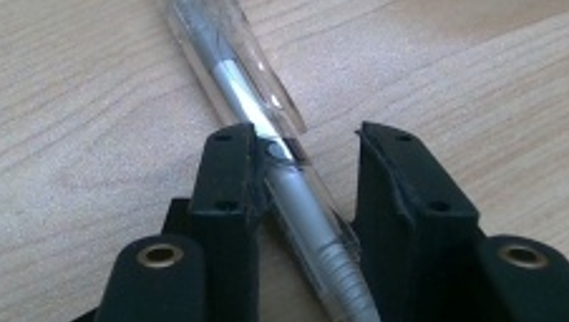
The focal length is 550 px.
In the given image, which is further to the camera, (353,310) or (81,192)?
(81,192)

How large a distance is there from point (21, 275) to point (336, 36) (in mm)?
87

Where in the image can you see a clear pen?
[263, 139]

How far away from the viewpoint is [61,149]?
116 mm

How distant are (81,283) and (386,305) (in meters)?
0.060

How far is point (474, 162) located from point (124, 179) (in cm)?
7.6

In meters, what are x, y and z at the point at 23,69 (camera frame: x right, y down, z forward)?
(-0.060, -0.021, 0.122)

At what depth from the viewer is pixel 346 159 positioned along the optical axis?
12.0cm

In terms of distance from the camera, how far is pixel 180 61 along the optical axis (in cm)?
12.6

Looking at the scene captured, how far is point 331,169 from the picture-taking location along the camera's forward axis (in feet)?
0.383

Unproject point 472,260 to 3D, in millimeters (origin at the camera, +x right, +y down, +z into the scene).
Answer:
(24, 13, 71)

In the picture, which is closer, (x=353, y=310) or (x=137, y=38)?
(x=353, y=310)

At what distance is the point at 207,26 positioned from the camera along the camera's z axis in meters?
0.105

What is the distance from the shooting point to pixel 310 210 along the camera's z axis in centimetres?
9.3

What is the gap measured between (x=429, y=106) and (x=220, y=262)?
74 mm

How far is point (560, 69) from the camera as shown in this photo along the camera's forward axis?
0.133 m

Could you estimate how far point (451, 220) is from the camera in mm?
71
